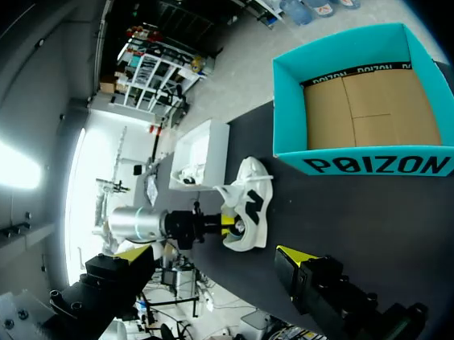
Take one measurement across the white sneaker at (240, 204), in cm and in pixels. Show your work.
Real span ~ 14.0 cm
Edges: (221, 208), (270, 200)
Span in pixels = sqrt((270 - 221)**2 + (208 - 200)**2) = 50 px
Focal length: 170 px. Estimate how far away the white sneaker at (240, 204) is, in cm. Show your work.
Distance = focal length * real span / span in pixels = 170 * 14.0 / 50 = 47.6 cm
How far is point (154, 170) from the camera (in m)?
1.639
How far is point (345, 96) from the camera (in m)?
0.295
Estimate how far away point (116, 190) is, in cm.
167.0
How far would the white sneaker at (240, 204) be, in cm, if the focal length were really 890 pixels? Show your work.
Distance = focal length * real span / span in pixels = 890 * 14.0 / 50 = 249.2 cm
